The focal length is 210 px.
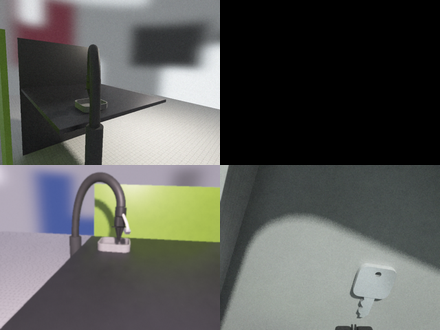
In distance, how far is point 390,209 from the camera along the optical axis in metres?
0.111

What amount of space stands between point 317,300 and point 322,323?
24mm

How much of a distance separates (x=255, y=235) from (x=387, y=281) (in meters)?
0.085

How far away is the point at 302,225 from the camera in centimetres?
11.4

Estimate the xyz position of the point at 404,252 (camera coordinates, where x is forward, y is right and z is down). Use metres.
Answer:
(0.125, 0.045, 0.003)

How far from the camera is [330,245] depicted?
0.397 feet

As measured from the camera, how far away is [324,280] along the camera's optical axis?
0.134 metres

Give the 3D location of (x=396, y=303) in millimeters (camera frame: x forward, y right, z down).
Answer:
(145, 47, 39)

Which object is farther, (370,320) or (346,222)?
(370,320)

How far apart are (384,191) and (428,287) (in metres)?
0.075

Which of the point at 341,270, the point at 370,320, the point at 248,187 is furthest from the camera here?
the point at 370,320

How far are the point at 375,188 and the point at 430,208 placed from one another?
3.3 cm

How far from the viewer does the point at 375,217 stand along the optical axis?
0.113m

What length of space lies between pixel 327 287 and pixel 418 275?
0.059m

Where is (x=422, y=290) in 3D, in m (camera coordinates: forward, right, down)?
(0.140, 0.063, 0.029)

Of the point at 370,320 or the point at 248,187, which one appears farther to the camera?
the point at 370,320

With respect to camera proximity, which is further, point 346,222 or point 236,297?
point 236,297

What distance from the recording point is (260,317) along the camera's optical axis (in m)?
0.150

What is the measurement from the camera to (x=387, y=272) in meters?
0.127

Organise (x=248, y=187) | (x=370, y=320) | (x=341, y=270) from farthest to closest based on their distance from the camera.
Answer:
(x=370, y=320) > (x=341, y=270) > (x=248, y=187)

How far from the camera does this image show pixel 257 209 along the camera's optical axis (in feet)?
0.358

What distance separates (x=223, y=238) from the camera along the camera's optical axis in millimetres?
89
